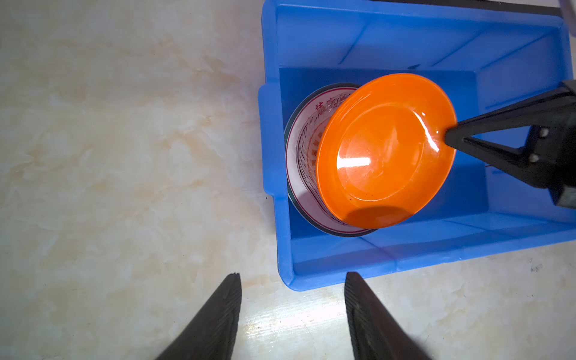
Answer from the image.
camera depth of the spot at pixel 217,283:
9.9 inches.
range the spot at pixel 217,283 to the spot at pixel 363,54:
12.9 inches.
sensor-to-spot at pixel 265,253 distance:
10.4 inches.
